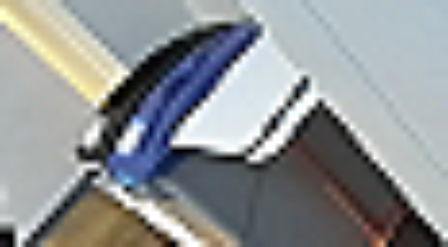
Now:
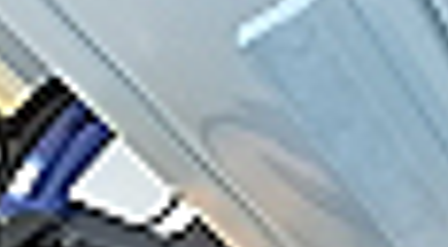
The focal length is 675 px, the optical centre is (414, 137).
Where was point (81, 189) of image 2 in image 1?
[184, 134]
